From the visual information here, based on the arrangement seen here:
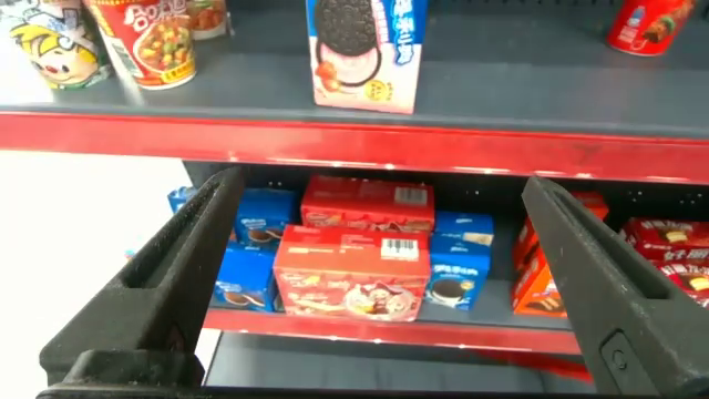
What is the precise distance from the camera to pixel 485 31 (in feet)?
1.597

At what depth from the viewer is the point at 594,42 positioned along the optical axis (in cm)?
46.4

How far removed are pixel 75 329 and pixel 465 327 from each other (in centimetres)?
65.7

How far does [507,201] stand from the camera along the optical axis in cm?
78.8

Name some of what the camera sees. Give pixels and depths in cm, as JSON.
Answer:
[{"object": "red box", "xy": [355, 266], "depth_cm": 56.4}]

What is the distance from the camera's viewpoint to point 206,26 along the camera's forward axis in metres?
0.464

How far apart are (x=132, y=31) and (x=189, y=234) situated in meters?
0.351

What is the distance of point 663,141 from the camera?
334mm

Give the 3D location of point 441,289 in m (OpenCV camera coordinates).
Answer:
(0.153, 0.147, 0.636)

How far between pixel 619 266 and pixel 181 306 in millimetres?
100

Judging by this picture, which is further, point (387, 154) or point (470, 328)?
point (470, 328)

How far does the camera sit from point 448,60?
42.7 cm

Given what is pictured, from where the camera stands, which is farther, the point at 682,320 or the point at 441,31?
the point at 441,31

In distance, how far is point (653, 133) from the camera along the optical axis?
0.336m

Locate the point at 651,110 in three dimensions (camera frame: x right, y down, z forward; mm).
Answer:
(295, -95, 358)

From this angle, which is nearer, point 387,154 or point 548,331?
point 387,154

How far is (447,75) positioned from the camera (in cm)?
40.1

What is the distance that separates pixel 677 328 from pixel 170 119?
1.312ft
